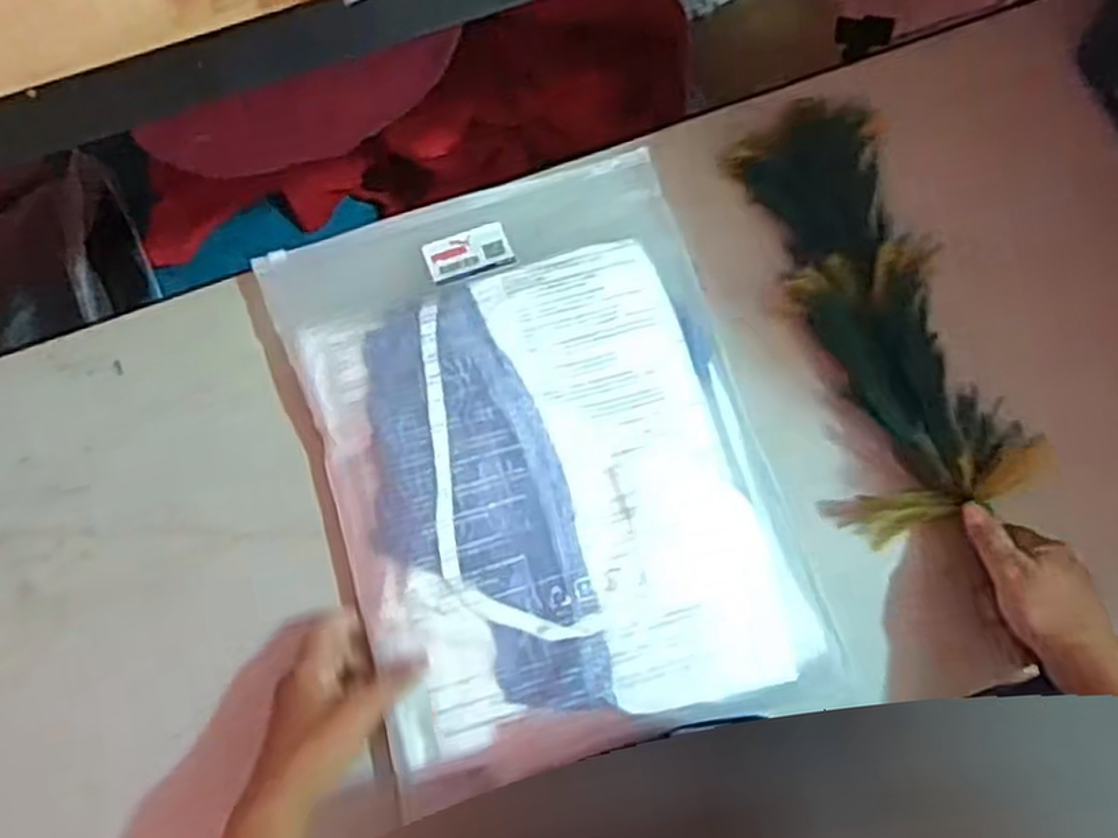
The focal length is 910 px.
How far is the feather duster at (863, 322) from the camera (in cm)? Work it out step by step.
Endpoints: (756, 131), (954, 517)
Real span ≈ 29.5 cm
Span in pixels = sqrt((954 - 756)^2 + (517 - 131)^2) = 434 px
Depth = focal length * real span / span in pixels = 910 * 29.5 / 434 = 61.9 cm
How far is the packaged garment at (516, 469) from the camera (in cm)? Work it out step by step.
Endpoints: (498, 188), (651, 732)
Real span ≈ 37.6 cm
Span in pixels = sqrt((651 - 498)^2 + (732 - 188)^2) = 565 px
Depth = focal length * real span / span in pixels = 910 * 37.6 / 565 = 60.6 cm
